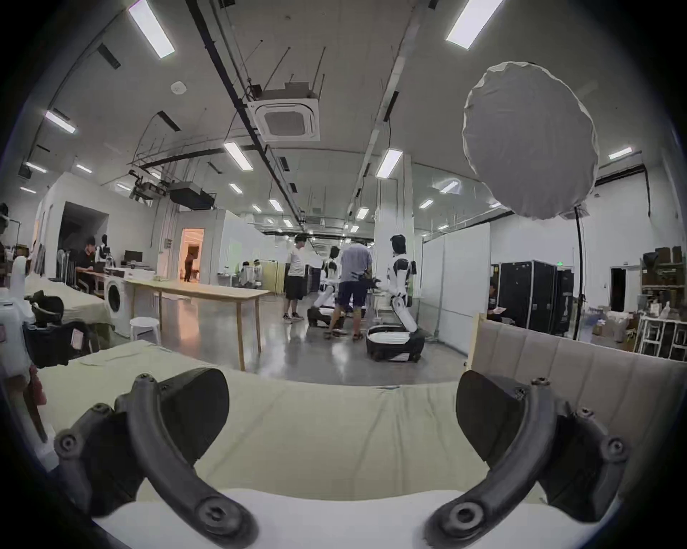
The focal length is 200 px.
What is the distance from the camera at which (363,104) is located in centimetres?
378.1

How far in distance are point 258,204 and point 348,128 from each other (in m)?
4.929

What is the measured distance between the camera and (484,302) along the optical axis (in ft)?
6.873

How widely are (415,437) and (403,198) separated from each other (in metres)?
6.272

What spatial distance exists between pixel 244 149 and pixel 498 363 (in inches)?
207.23

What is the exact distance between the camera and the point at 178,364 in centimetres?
75.1

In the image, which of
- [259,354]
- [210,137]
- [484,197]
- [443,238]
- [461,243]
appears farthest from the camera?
[484,197]

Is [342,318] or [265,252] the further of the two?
[265,252]

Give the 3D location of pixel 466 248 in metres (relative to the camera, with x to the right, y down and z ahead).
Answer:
(1.718, -0.368, 2.503)

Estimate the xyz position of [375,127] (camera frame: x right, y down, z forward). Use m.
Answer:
(0.693, -3.163, 3.580)

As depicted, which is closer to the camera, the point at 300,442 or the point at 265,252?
the point at 300,442

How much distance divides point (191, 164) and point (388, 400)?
9223mm

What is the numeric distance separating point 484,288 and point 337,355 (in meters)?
2.025

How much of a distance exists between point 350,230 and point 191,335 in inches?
281.42

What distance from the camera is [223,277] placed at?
20.894ft

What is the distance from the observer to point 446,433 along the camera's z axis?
0.491 m

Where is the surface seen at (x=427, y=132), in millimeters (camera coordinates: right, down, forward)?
(2347, -3979, 4465)

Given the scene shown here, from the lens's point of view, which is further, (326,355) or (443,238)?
(443,238)

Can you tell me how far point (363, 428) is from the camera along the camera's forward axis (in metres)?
0.559

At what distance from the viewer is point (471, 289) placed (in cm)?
235.6

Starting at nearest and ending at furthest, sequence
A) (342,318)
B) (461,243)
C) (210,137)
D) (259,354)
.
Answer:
(259,354)
(461,243)
(342,318)
(210,137)

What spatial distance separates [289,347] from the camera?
8.425ft

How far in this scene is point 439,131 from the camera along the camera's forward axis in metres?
4.290
